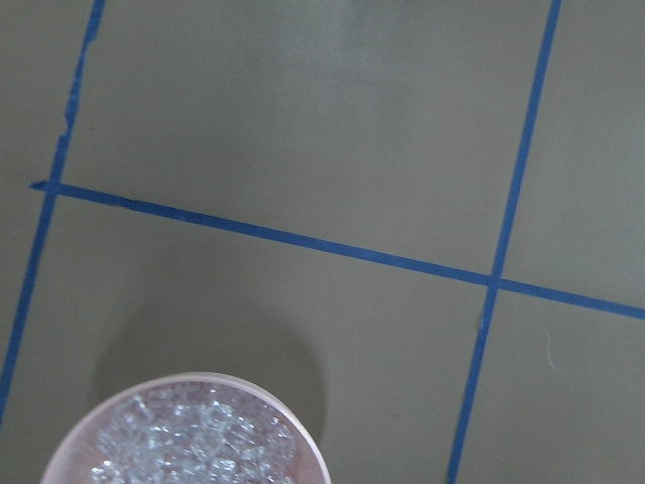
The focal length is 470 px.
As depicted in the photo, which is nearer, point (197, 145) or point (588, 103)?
point (197, 145)

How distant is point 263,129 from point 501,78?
0.745ft

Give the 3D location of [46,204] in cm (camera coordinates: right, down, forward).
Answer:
(-24.0, -3.2, 40.4)

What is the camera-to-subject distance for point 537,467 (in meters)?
0.439

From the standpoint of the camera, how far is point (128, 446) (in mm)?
359

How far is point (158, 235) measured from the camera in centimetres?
41.1

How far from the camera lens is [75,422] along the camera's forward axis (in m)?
0.406

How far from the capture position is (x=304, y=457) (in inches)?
14.56

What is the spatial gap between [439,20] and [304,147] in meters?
0.173

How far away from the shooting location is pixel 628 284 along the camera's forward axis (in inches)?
17.56

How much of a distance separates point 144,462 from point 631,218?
0.483 m

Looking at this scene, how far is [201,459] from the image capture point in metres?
0.363

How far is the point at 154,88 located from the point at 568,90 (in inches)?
15.07

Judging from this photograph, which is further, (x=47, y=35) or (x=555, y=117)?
(x=555, y=117)

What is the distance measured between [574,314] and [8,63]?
559 millimetres

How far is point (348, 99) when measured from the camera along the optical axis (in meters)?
0.424

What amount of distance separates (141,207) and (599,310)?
0.435 m

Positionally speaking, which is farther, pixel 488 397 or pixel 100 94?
pixel 488 397

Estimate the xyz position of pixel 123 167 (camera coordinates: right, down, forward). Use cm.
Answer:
(-17.6, -6.4, 40.9)

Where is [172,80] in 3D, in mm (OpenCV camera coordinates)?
(-133, -142, 412)

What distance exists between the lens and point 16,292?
40.2 centimetres
